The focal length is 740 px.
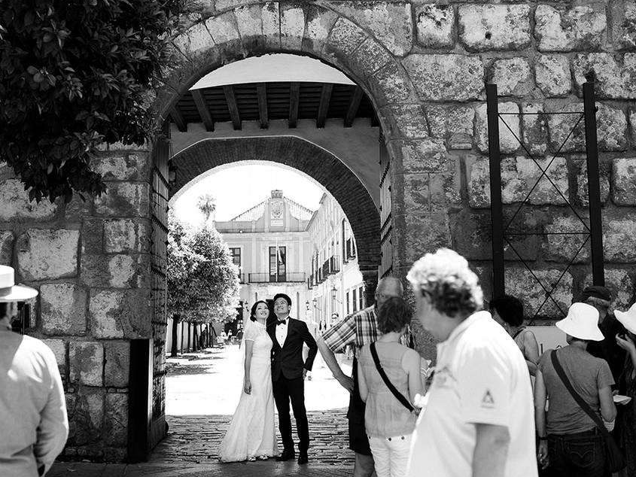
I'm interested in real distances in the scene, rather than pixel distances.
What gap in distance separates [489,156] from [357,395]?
7.42 ft

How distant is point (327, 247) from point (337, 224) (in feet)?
20.1

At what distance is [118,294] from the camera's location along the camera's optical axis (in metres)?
6.11

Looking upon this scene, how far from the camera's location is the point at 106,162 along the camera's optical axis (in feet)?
20.5

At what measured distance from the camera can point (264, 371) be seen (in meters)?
7.11

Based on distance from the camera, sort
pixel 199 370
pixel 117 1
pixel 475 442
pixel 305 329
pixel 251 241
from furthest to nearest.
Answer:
pixel 251 241 → pixel 199 370 → pixel 305 329 → pixel 117 1 → pixel 475 442

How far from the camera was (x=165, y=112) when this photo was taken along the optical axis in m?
6.35

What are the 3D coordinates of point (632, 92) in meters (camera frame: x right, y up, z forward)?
(2.64, 1.22, 6.18)

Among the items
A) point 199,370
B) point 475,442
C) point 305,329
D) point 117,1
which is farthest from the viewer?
point 199,370

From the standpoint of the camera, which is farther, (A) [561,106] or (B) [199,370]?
(B) [199,370]

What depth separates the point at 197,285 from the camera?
2727cm

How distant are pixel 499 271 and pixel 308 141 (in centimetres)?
805

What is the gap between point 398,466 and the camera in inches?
155

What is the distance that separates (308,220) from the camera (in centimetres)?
5933

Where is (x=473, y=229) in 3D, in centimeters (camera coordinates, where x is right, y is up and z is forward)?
(128, 7, 608)

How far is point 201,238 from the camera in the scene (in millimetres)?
29180

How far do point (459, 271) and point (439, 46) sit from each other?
437cm

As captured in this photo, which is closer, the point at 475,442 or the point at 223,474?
the point at 475,442

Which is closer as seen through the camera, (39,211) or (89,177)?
(89,177)

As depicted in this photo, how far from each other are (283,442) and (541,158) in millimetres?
3407

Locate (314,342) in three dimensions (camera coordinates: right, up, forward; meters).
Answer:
(-0.04, -1.00, 7.12)

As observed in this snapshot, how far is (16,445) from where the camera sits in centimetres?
266

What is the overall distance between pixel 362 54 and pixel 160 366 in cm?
351
